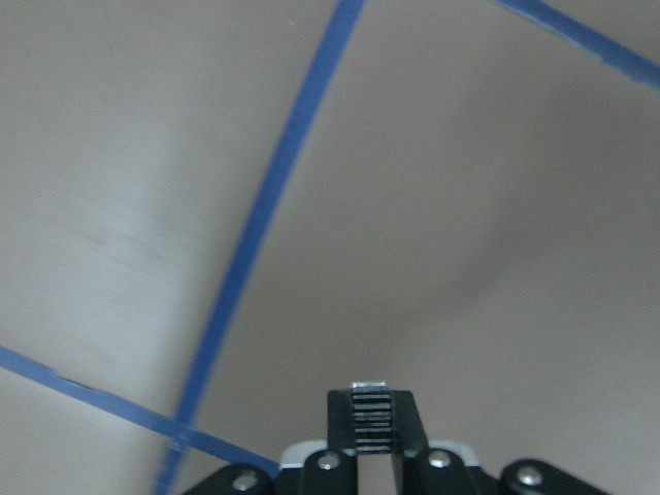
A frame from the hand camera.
Say the depth of the small dark ribbed bearing gear near <373, 422>.
(A) 3 in
(B) 5 in
(B)
Can you tell if the surface at <583, 150> is more than 10 in away from the camera?
(A) No
(B) Yes
(A)
Tell me how far into the scene the surface at <641, 287> sits, measured from the camera.
(A) 16 in
(B) 5 in
(C) 9 in
(C)
how far is the surface at <641, 287> from the small dark ribbed bearing gear near <373, 422> in real life
(A) 6 in
(B) 4 in
(A)
Find the real distance, not the image one, between the surface at <27, 144> and the surface at <431, 360>.
(A) 4 in
(B) 29 in
(C) 15 in
(D) 8 in
(D)
How far does the surface at <27, 144> lie from the point of view of this shot?
(A) 8 in
(B) 14 in
(C) 3 in
(D) 5 in
(A)
How far is the surface at <547, 239> from me, looking through this camera?
(A) 3 in
(B) 6 in
(C) 4 in
(D) 9 in
(D)
